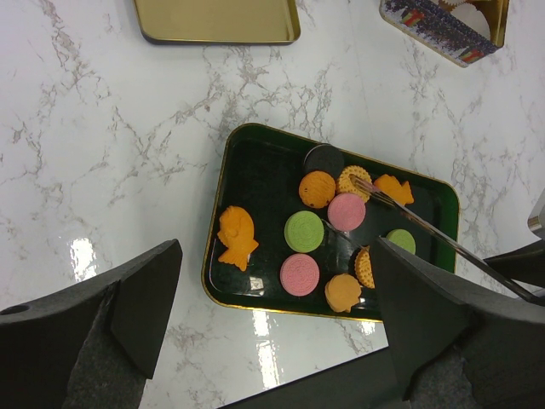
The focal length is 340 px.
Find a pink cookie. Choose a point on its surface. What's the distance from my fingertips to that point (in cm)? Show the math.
Where the fingertips would meet: pixel (273, 247), depth ~ 14.9 cm
Pink cookie: pixel (300, 272), depth ~ 35.3 cm
Forward = object depth - fingertip depth = 35.3 - 14.9 = 20.4 cm
Right of the fingertips ~ 2.6 cm
Down from the fingertips ~ 5.2 cm
Distance = sqrt(forward**2 + right**2 + down**2) = sqrt(20.4**2 + 2.6**2 + 5.2**2) = 21.2 cm
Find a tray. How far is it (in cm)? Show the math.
Location: (233, 21)
Opposite edges: (139, 22), (298, 22)
Apparent size = 298 - 139 = 159 px
Real size ~ 17.3 cm
Distance from the camera = focal length * real size / apparent size = 340 * 17.3 / 159 = 37.0 cm
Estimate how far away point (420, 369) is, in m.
0.098
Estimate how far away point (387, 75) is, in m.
0.438
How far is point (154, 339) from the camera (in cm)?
11.7
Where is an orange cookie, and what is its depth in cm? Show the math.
Location: (317, 187)
Opposite edges: (317, 170), (317, 208)
Apparent size = 208 - 170 = 38 px
Real size ~ 4.1 cm
Distance from the camera = focal length * real size / apparent size = 340 * 4.1 / 38 = 36.7 cm
